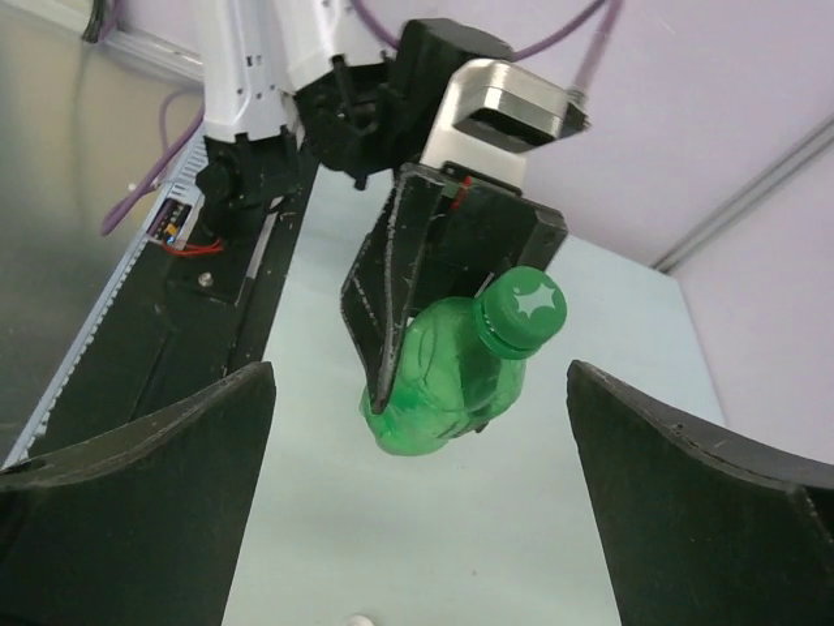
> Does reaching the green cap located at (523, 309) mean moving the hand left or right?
right
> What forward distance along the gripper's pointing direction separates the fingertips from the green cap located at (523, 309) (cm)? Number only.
3.6
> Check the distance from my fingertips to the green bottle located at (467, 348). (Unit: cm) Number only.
6.5
